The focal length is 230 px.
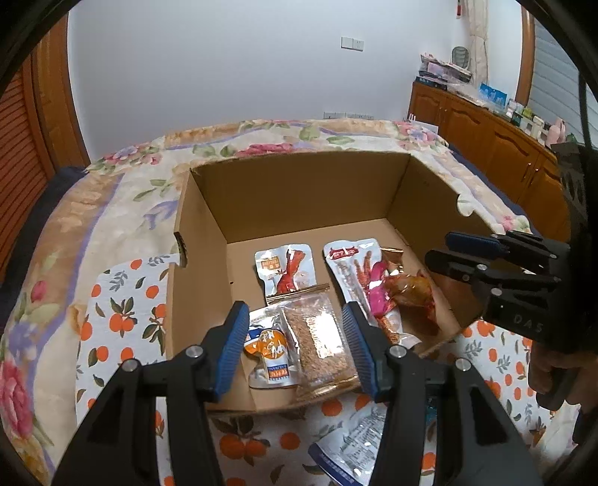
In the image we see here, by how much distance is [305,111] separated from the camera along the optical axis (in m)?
1.439

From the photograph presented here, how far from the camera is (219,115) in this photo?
1.297 m

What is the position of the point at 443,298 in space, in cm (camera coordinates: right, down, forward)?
(20.3, 7.0, 26.7)

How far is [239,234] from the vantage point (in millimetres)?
314

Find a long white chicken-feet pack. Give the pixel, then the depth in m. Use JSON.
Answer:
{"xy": [351, 265], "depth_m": 0.284}

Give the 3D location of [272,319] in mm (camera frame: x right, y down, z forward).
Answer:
(-24, 69, 218)

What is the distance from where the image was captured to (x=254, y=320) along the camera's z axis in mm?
219

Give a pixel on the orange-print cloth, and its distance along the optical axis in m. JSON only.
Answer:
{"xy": [123, 317], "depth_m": 0.226}

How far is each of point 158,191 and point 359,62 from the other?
160.7cm

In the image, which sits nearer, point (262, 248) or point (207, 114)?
point (262, 248)

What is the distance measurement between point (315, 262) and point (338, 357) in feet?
0.473

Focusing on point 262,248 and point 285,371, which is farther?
point 262,248

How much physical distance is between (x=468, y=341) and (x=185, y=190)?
0.380 m

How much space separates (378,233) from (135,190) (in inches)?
21.48

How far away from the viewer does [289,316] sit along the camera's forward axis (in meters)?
0.205

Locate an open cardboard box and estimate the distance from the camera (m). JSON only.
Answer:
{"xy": [299, 194], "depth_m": 0.298}

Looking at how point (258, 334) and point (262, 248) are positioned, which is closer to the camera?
point (258, 334)

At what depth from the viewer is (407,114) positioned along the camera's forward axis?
1580 millimetres

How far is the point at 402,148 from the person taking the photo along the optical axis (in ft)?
2.283

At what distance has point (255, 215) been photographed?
301 millimetres
